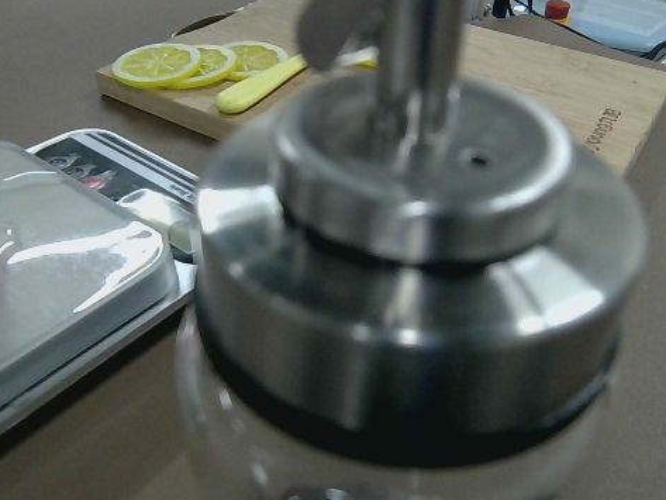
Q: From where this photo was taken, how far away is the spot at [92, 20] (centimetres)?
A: 54.6
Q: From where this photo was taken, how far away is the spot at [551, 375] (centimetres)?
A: 8.9
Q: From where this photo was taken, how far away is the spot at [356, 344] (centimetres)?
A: 6.7
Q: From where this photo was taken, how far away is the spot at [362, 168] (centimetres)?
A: 6.7
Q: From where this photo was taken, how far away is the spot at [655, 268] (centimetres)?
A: 31.8
